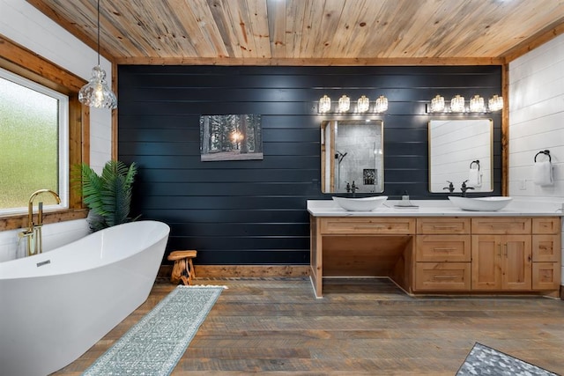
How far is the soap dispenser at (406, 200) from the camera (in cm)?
286.9
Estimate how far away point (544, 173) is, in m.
2.447
